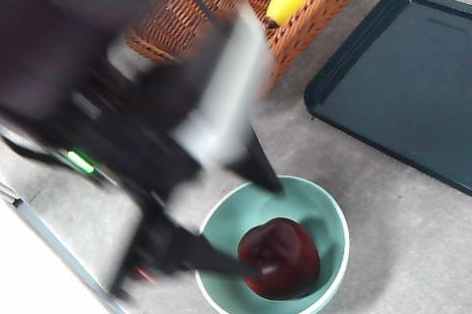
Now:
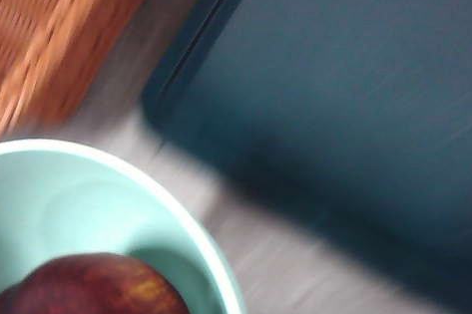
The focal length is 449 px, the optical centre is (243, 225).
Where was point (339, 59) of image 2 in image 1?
[430, 74]
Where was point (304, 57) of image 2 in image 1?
[409, 73]
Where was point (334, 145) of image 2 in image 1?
[423, 119]
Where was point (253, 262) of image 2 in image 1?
[364, 181]
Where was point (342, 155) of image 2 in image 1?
[427, 124]
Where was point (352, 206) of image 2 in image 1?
[430, 151]
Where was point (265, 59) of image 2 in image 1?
[384, 73]
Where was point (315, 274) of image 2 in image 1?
[403, 188]
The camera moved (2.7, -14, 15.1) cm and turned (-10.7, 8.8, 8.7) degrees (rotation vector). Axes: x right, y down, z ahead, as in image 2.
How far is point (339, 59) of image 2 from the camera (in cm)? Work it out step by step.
Match in image 1: (430, 74)
Lens distortion: small
Without the rotation = (430, 74) rotated by (10.7, -8.8, -8.7) degrees = (334, -40)
Shift in y = -40 - 59 = -99 px
Pixels from centre = -40 - 225 = -265 px
Depth = (focal length * move down - pixels from centre * move ahead) / shift = (449 * (-14) - (-265) * 15.1) / (-99) = (-6286 - (-4001.5)) / (-99) = -2284.5 / (-99) = 23.1 cm
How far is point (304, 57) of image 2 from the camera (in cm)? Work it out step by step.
Match in image 1: (409, 73)
Lens distortion: small
Without the rotation = (409, 73) rotated by (10.7, -8.8, -8.7) degrees = (313, -39)
Shift in y = -39 - 57 = -96 px
Pixels from centre = -39 - 225 = -264 px
Depth = (focal length * move down - pixels from centre * move ahead) / shift = (449 * (-14) - (-264) * 15.1) / (-96) = (-6286 - (-3986.4)) / (-96) = -2299.6 / (-96) = 24.0 cm
